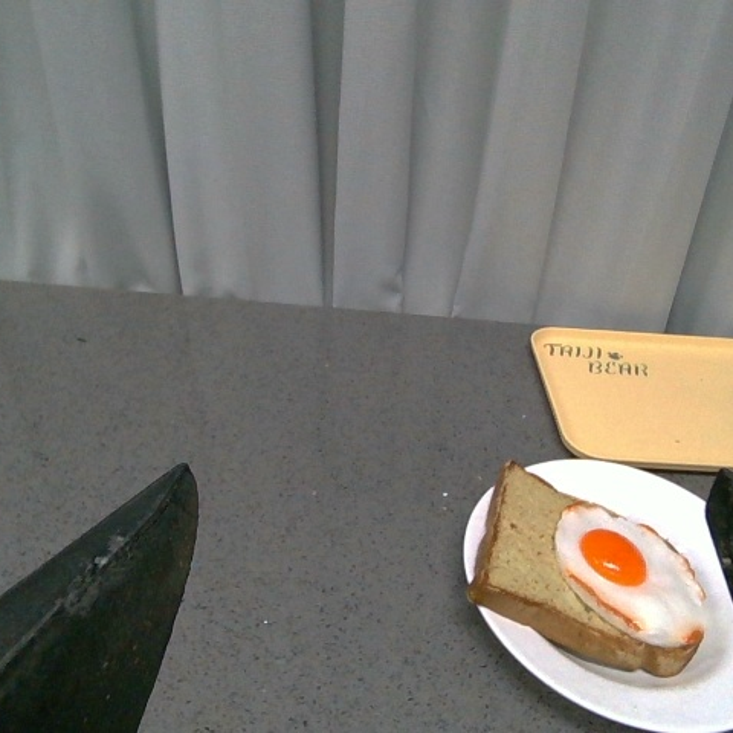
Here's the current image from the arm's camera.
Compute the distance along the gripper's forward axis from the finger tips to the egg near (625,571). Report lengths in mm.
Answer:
184 millimeters
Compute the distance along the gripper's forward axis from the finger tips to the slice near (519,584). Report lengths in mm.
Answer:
170 millimeters
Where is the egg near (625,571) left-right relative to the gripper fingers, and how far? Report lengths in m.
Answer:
right: 0.134 meters
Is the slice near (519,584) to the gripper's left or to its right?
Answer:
right
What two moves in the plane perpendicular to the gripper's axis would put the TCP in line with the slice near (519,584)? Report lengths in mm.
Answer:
right: 66 millimeters, then down: 219 millimeters
